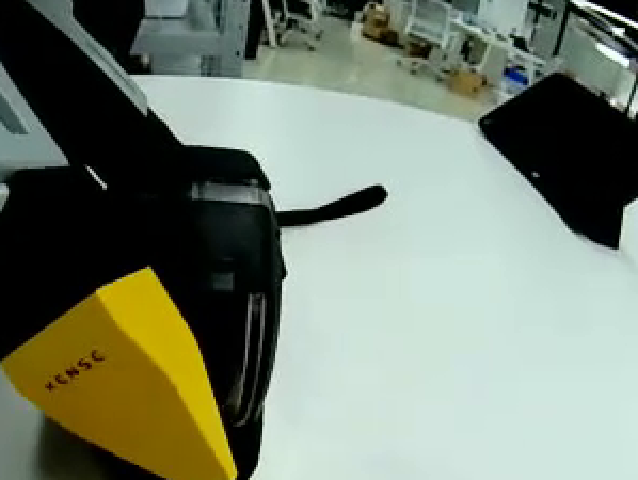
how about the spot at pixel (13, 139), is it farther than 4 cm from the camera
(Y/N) Y.
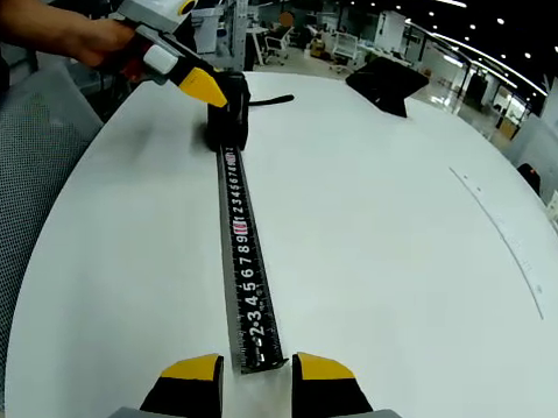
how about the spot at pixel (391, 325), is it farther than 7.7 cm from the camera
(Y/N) Y.
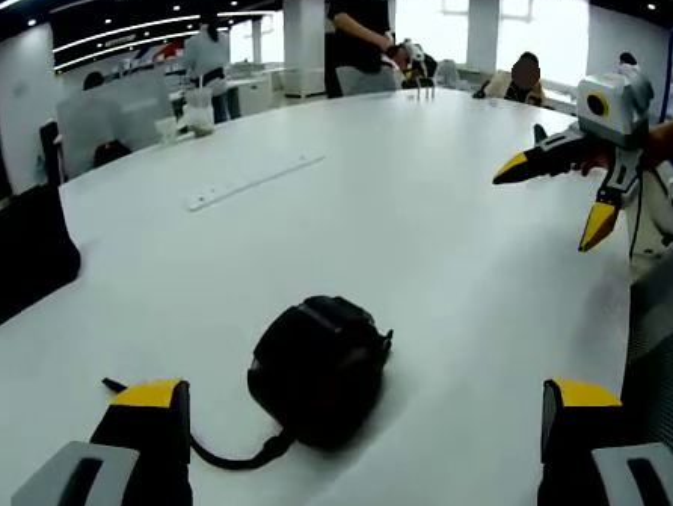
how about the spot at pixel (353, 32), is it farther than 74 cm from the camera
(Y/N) Y.
